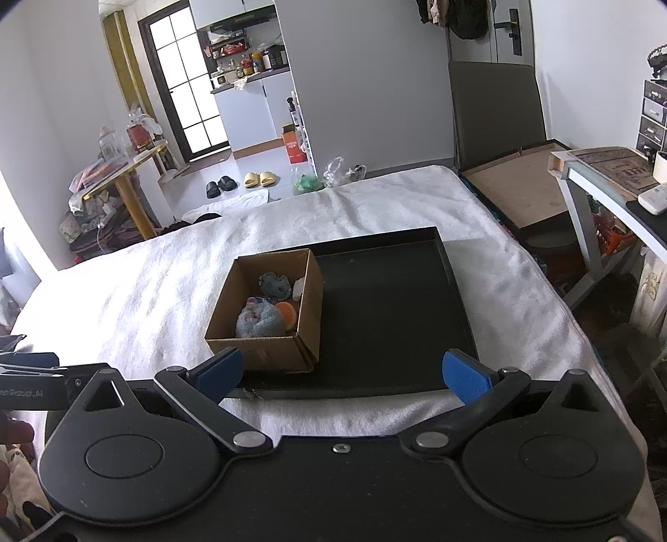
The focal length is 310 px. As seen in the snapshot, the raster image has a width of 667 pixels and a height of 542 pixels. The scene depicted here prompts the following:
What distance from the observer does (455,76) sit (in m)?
0.747

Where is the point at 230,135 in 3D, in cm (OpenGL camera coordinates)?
(-103.5, 131.2, -257.2)

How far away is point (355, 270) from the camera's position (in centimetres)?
59.8

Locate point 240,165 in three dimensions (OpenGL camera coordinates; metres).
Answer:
(-0.890, 0.974, -2.533)

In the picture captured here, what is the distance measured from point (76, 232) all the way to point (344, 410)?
179.6 cm

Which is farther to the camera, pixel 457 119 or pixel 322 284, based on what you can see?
pixel 457 119

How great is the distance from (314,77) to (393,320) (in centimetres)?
144.0

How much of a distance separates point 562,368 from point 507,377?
397mm

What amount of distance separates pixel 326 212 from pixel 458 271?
39.5cm

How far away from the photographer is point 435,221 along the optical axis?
67.7 centimetres

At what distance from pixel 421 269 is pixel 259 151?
2.589 metres

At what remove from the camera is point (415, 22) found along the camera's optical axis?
1214 millimetres

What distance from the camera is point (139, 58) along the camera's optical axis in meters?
2.117

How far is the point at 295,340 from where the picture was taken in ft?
1.280

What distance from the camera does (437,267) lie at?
562 millimetres

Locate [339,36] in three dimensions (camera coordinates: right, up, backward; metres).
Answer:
(-0.011, 1.231, -1.247)

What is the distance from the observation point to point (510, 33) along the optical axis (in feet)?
2.530

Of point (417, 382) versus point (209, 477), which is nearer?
point (209, 477)

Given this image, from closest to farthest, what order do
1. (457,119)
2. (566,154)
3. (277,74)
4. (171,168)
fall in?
(566,154) < (457,119) < (277,74) < (171,168)

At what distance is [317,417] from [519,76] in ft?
3.702

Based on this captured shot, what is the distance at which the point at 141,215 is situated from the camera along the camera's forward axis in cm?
123.3

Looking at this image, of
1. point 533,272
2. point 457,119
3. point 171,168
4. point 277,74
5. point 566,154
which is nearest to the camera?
point 566,154

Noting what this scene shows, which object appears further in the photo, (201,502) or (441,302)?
(441,302)
